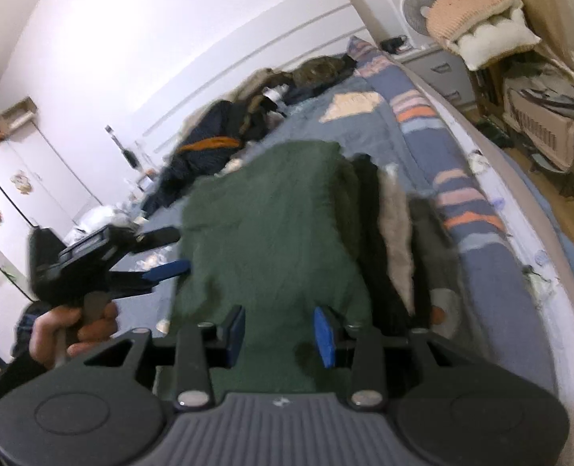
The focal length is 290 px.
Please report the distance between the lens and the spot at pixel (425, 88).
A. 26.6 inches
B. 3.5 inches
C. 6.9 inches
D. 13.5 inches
A
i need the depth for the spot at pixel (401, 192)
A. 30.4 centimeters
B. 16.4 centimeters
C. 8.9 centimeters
A
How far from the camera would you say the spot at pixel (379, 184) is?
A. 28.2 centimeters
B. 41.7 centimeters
A
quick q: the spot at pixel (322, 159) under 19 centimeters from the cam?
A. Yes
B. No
B
